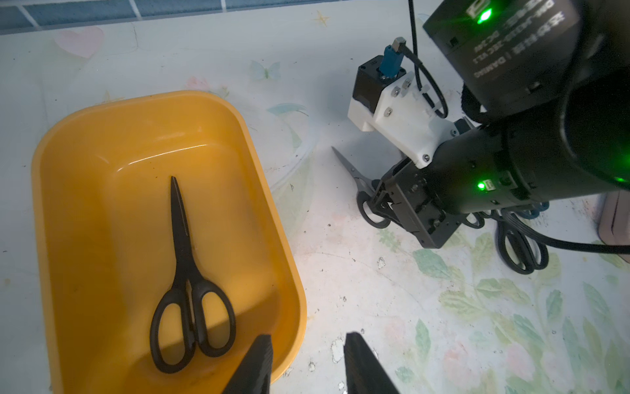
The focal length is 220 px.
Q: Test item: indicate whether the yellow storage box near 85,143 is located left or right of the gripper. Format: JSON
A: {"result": "left"}
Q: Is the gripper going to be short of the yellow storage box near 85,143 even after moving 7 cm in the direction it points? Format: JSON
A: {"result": true}
